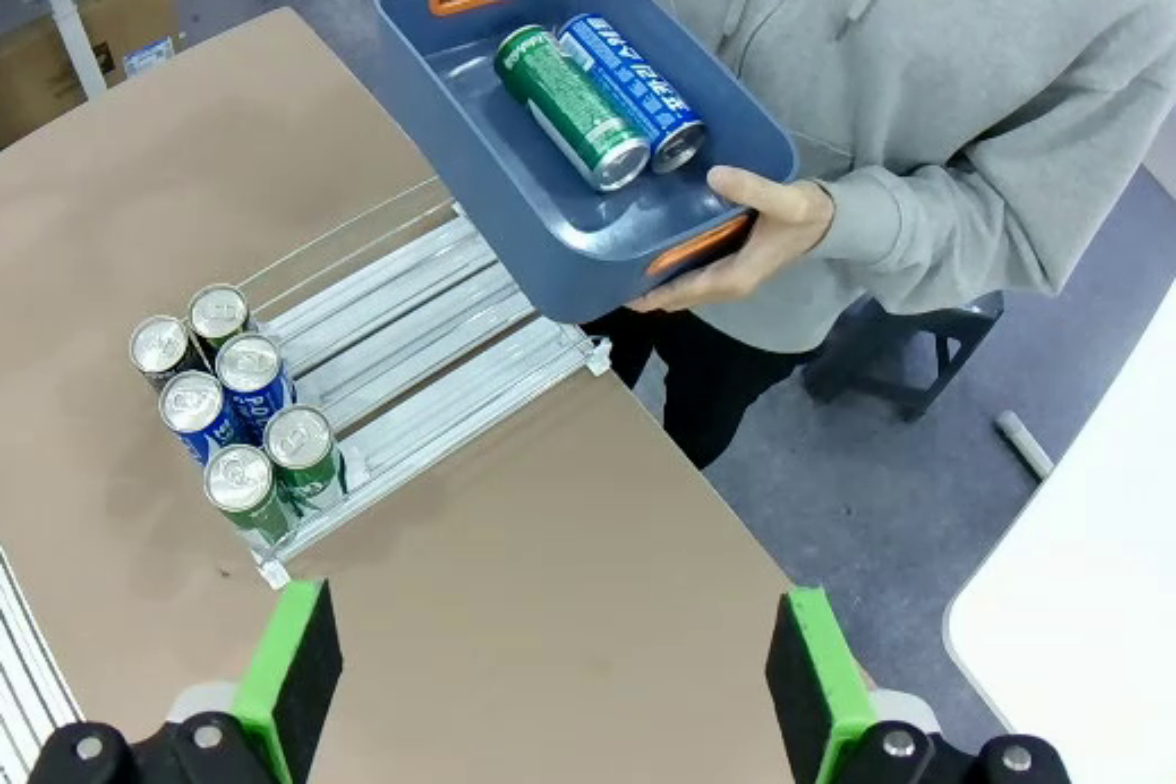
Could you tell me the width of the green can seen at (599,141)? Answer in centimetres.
4.8
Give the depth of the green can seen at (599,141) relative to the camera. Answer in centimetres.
55.1
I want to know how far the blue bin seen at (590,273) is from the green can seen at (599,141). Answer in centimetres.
12.0
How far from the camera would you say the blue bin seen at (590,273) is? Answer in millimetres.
488
